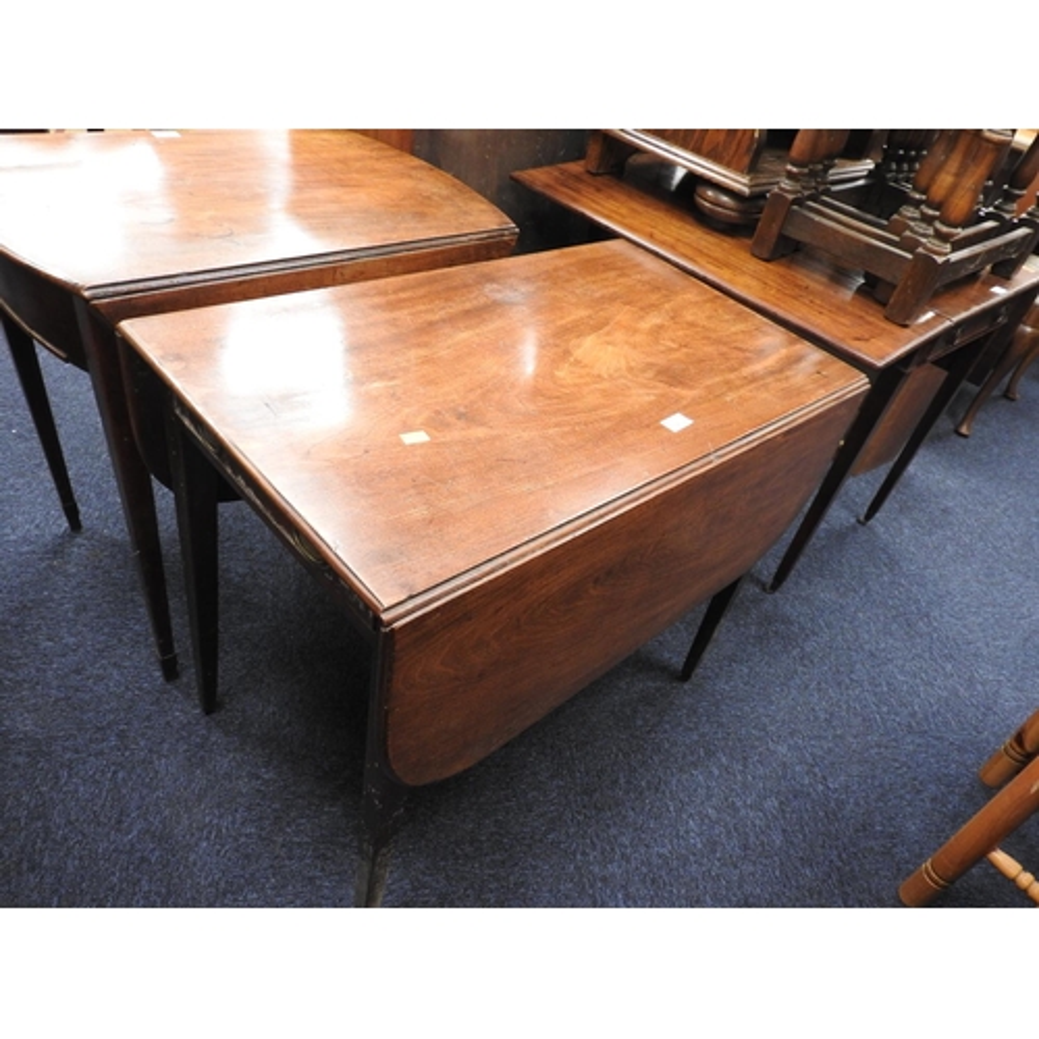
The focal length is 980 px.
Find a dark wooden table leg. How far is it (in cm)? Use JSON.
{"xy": [131, 476], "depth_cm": 155.5}
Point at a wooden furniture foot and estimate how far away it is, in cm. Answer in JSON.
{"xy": [709, 626], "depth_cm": 189.5}
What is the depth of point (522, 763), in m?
1.81
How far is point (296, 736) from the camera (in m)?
1.78
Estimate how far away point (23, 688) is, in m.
1.76
